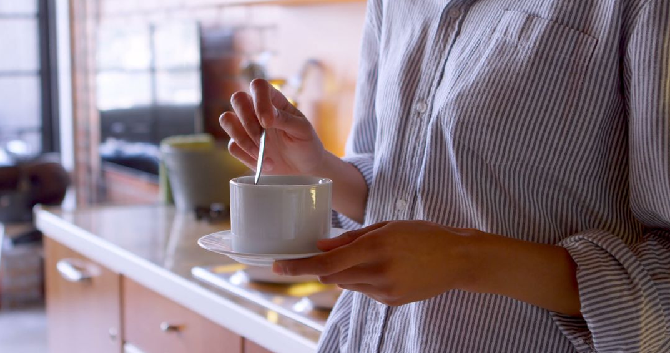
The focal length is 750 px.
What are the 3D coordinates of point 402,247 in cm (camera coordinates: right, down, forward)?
(5, 5, 58)

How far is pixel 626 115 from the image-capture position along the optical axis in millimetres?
678

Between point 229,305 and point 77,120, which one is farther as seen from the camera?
point 77,120

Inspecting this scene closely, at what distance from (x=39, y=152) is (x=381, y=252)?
4530mm

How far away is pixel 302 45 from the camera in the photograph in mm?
2221

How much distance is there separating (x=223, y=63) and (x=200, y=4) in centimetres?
24

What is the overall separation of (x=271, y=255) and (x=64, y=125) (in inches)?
164

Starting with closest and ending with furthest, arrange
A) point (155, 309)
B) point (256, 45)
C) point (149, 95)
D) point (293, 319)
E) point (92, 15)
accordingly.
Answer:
point (293, 319)
point (155, 309)
point (256, 45)
point (149, 95)
point (92, 15)

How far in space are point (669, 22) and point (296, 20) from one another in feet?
5.59

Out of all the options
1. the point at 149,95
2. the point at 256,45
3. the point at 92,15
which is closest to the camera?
the point at 256,45

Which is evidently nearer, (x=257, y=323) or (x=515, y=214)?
(x=515, y=214)

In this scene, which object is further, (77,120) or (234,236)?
(77,120)

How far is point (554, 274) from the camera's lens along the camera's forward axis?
2.12 feet

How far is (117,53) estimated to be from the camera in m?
3.44

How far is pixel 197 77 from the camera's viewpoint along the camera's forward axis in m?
2.80

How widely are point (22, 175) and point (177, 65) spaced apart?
49.5 inches

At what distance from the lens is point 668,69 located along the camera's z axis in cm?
62

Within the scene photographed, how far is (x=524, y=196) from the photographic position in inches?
27.7

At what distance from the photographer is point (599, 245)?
65cm

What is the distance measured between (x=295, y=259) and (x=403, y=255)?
0.29 feet

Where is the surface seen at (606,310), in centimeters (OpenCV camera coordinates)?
(23, 11, 64)

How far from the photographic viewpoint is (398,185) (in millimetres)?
803

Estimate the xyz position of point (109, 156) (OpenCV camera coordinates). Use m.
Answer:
(-1.11, -0.10, 3.69)
